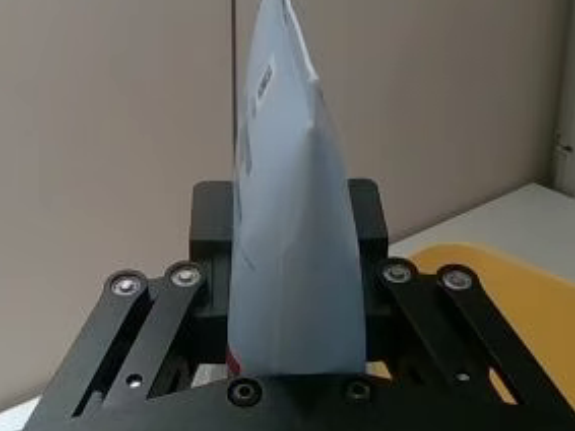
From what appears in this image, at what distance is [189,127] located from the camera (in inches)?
24.20

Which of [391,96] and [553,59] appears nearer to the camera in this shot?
[391,96]

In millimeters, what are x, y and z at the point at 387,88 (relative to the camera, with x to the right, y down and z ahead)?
(93, -120, 748)

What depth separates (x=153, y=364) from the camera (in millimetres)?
141

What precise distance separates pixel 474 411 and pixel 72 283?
1.690ft

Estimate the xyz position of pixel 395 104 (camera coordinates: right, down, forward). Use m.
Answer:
(0.103, -0.107, 0.767)

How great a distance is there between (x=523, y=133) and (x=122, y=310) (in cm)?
85.5

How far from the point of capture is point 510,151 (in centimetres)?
93.7

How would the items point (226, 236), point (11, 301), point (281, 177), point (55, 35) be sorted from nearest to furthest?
point (281, 177) → point (226, 236) → point (55, 35) → point (11, 301)

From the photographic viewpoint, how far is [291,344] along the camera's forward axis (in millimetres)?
135

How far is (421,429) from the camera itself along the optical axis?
0.389 ft

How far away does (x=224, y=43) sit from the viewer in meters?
0.601

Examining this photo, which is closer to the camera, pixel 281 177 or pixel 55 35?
pixel 281 177

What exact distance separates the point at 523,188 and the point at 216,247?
886 millimetres

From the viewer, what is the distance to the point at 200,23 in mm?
576

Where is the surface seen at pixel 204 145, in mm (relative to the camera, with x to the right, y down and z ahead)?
(-66, -56, 633)

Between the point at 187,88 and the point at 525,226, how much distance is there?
0.464 m

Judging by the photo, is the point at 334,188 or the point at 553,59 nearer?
the point at 334,188

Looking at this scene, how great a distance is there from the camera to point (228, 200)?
0.544 feet

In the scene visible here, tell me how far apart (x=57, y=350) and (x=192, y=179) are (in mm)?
165

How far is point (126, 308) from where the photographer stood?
0.150 meters

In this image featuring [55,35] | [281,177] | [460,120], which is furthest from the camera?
[460,120]

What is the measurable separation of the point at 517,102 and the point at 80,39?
554mm
